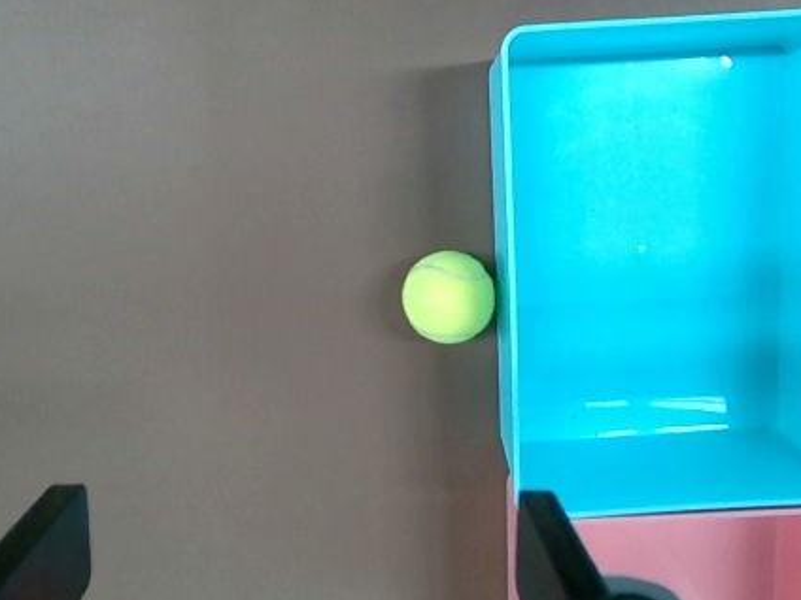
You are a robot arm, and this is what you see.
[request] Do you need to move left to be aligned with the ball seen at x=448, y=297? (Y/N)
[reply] N
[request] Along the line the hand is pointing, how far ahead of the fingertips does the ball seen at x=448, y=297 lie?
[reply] 34.5 centimetres from the fingertips.
